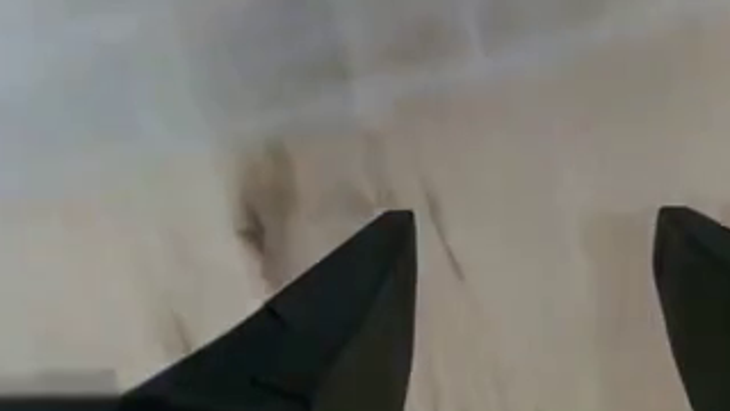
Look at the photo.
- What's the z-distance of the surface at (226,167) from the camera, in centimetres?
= 19.5
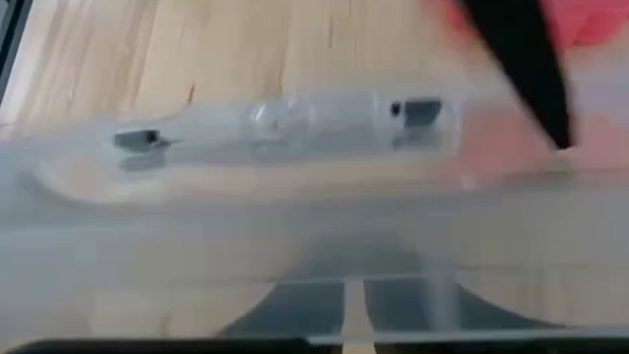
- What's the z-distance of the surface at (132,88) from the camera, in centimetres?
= 26.1
